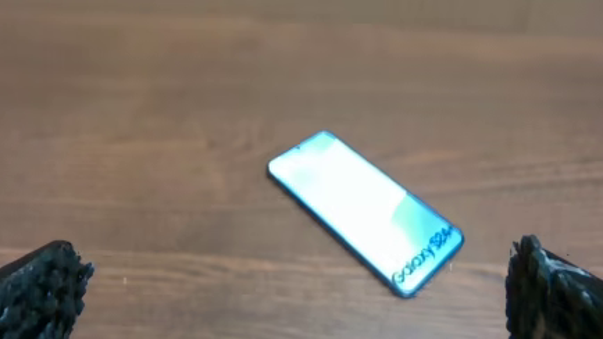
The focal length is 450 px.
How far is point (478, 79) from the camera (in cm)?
53.0
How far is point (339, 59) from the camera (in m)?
0.55
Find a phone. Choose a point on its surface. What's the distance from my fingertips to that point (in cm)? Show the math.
Where the fingertips would meet: at (297, 266), depth ≈ 9.5 cm
Phone: at (391, 229), depth ≈ 34.3 cm
Ahead = object depth - fingertip depth = 34.3 - 9.5 = 24.8 cm
Right of the fingertips ≈ 6.9 cm
Down from the fingertips ≈ 6.0 cm
Total distance = √(ahead² + right² + down²) = √(24.8² + 6.9² + 6.0²) = 26.4 cm
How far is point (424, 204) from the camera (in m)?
0.36
